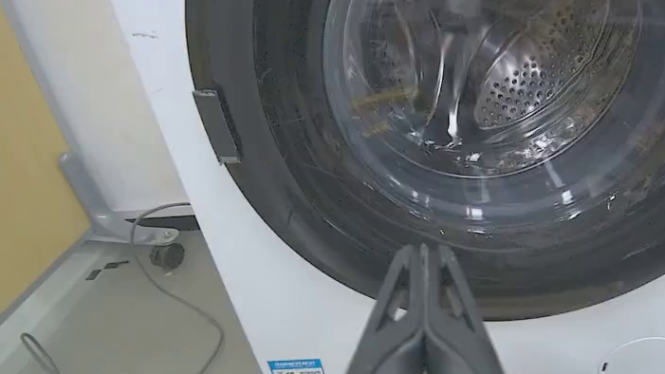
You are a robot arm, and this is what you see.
Depth-wise, which is further back, the spot at x=49, y=140 or the spot at x=190, y=76? Answer in a sentence. The spot at x=49, y=140 is farther.
For this image, determine the depth of the spot at x=325, y=258. Tell me briefly. Somewhere near 44.9cm.
How far is the spot at x=399, y=227 from me, looking through this camera? Answer in a sentence. The depth is 44.4cm.
What's the z-distance of the spot at x=427, y=41 from the camera? Tell me briefly. About 40.9cm from the camera.
the depth at the spot at x=422, y=103? Tell me briefly. About 43.8cm.
Does the spot at x=339, y=141 lie beyond 100cm of the camera? no
How much is the distance from the spot at x=339, y=141 to the spot at x=325, y=258? Tell me briefly. 11.1cm
